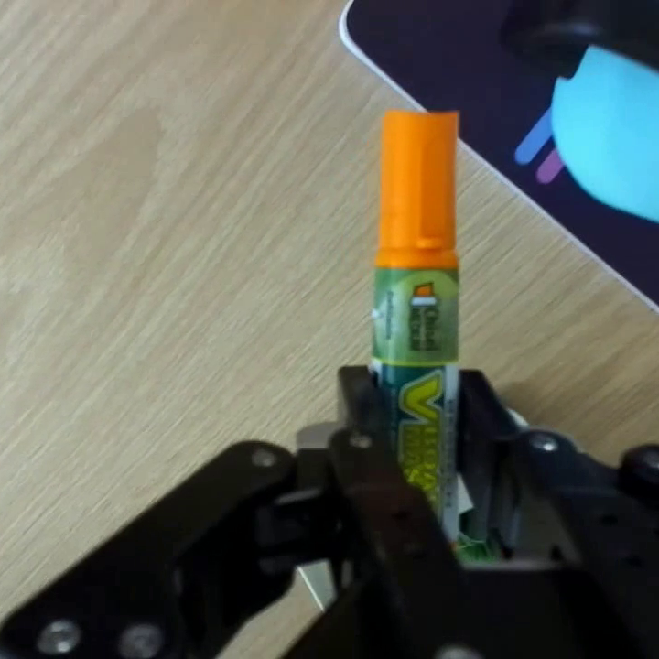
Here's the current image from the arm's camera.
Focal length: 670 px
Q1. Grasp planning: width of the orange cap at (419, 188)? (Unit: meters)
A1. 0.017 m

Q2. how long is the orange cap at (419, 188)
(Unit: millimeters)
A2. 35 mm

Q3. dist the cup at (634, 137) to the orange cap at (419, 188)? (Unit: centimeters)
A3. 11.7 cm

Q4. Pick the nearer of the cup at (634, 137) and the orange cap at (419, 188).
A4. the orange cap

